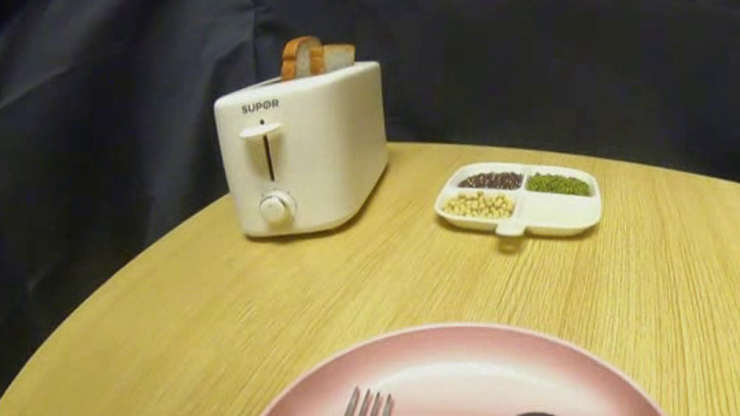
Q: how far apart the pink plate at pixel (463, 398) and the toaster at pixel (301, 151)
Give it in cm. Round it. Digits only.
A: 26
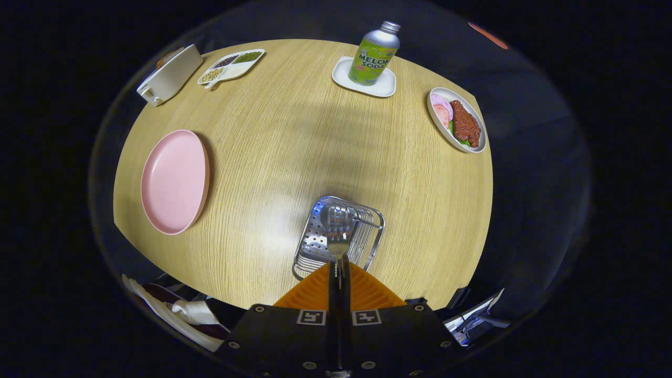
Q: how far apart the surface at (248, 209) and the white coaster at pixel (386, 86)
Give it in cm. Round it. Digits only.
A: 36
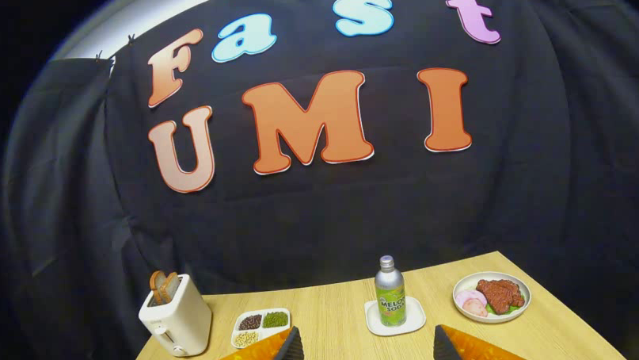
Q: how far apart the green-labelled bottle at pixel (389, 291) and the white toaster at pixel (176, 315)
Give it in cm. Round it. Digits only.
A: 47
